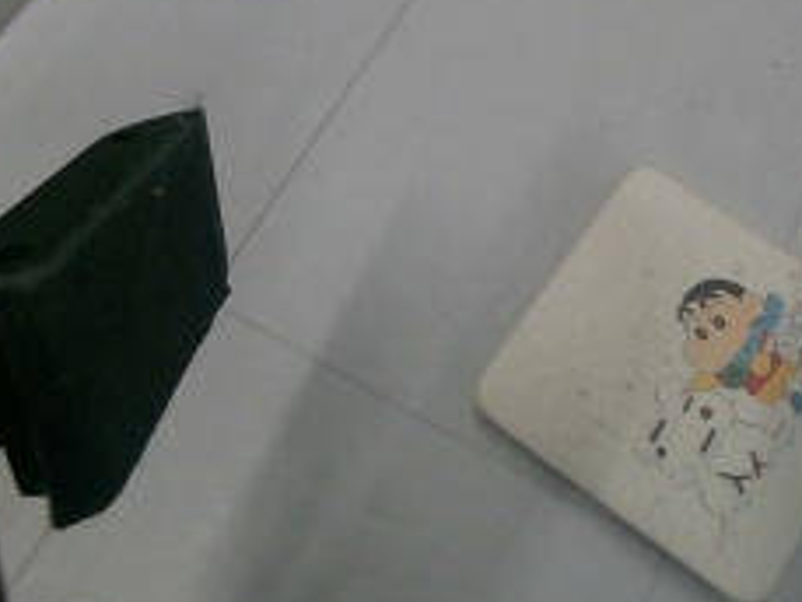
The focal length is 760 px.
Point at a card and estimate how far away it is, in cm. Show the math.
Position in the image: (684, 386)
Edge pixels: (608, 505), (789, 260)
Apparent size = √((789 - 608)² + (505 - 260)²) = 305 px
Actual size ≈ 5.7 cm
Depth = focal length × actual size / apparent size = 760 × 5.7 / 305 = 14.2 cm
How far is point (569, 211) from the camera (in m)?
0.15
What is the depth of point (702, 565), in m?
0.12
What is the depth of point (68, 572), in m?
0.12
